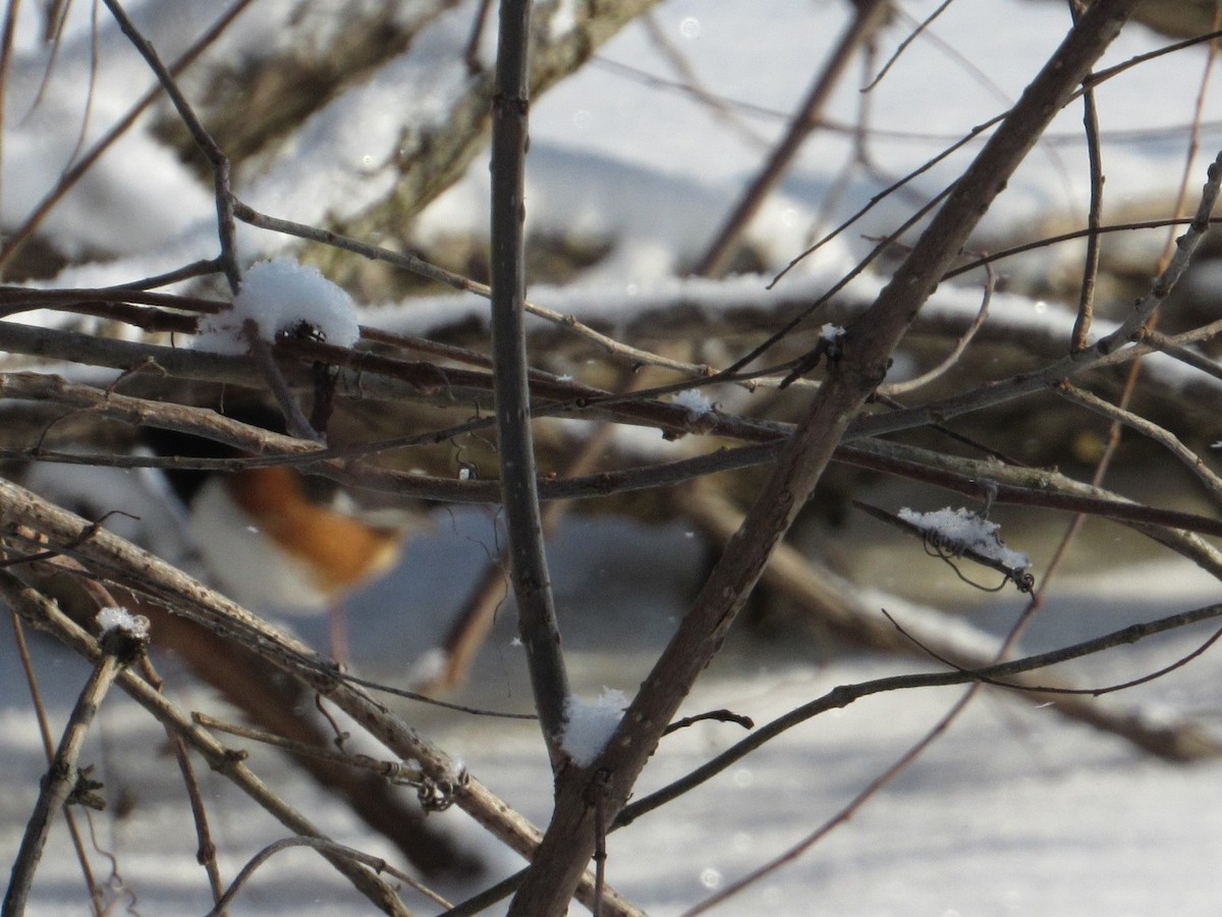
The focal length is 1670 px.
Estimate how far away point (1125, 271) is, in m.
0.66
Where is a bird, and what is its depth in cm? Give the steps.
Pixel: (275, 530)
Edges: (143, 434), (358, 586)
Apparent size = sqrt((358 - 143)^2 + (586 - 434)^2) = 263 px
Real size ≈ 9.0 cm
Depth = focal length * real size / apparent size = 1670 * 9.0 / 263 = 57.1 cm
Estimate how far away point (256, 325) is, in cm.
22.7
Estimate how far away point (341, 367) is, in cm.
23.3
